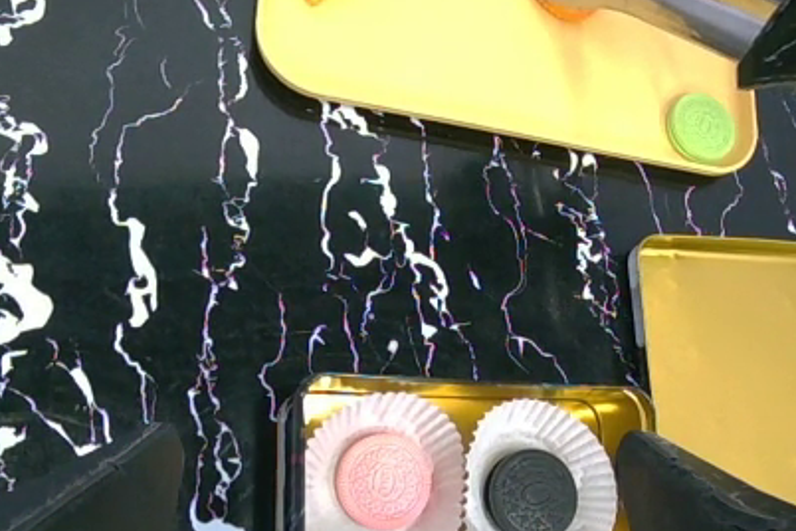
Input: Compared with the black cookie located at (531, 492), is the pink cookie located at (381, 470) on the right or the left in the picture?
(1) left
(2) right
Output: 1
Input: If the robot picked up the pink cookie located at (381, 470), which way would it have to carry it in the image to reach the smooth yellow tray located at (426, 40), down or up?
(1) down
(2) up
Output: 2
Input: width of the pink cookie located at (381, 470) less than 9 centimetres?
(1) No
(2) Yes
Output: 2
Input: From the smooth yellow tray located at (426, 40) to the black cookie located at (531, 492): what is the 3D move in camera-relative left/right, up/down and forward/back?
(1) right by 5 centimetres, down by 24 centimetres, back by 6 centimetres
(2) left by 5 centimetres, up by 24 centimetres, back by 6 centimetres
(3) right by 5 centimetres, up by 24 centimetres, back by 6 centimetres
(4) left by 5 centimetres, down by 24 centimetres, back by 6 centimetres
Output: 1
